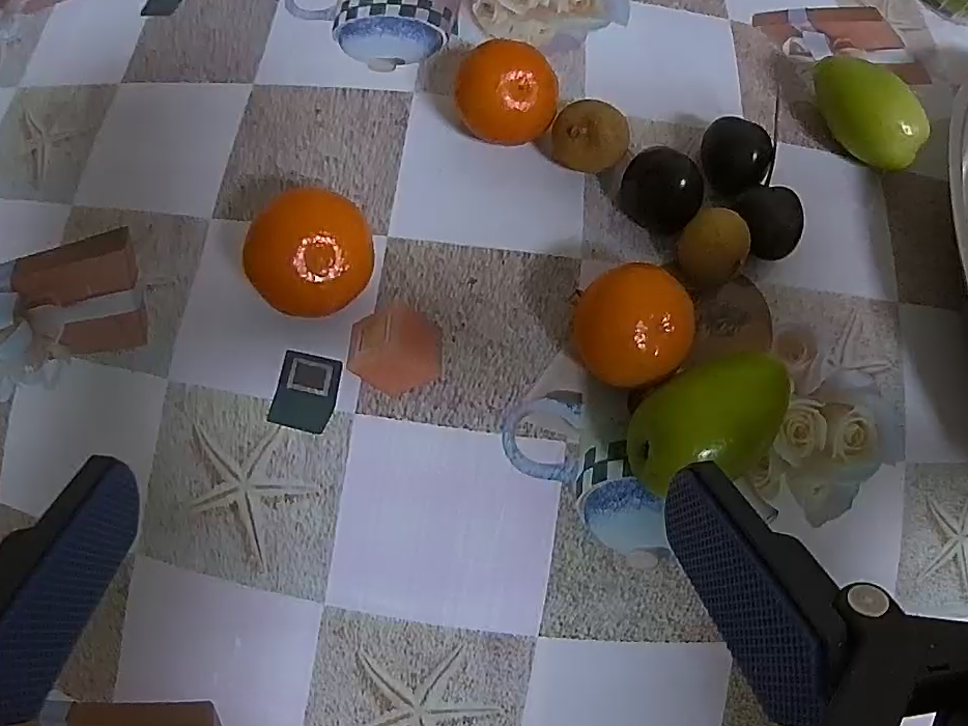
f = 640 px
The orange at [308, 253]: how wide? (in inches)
1.6in
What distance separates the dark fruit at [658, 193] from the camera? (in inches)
7.7in
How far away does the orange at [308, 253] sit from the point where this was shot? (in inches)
7.4in
